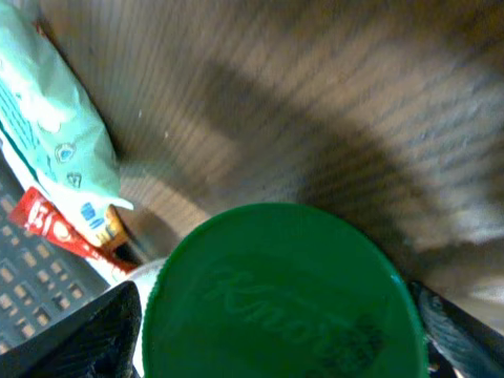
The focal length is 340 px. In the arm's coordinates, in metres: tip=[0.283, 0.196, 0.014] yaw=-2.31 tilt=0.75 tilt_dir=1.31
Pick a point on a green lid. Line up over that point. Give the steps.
Green lid: at (279, 302)
Where the gripper would land: (325, 247)
Error right in the image ~ 0.007 m (measured in the arm's xy plane; from this camera angle, the point appears left of the landing spot)
Error up in the image ~ 0.017 m (measured in the arm's xy plane; from this camera angle, the point appears below the landing spot)
Image right, in the arm's axes = (cos(yaw), sin(yaw)) = (cos(-2.31), sin(-2.31)) = (-0.674, -0.739)
Image up, in the arm's axes = (-sin(yaw), cos(yaw)) = (0.739, -0.674)
Move = error right * image right + error up * image up = 0.007 * (-0.674, -0.739) + 0.017 * (0.739, -0.674) = (0.008, -0.017) m
Goal = tip + move = (0.283, 0.196) + (0.008, -0.017) = (0.291, 0.179) m
Length of the move = sqrt(0.008**2 + (-0.017)**2) = 0.019 m
Lined up before moving (within 0.02 m)? 0.019 < 0.02, so yes
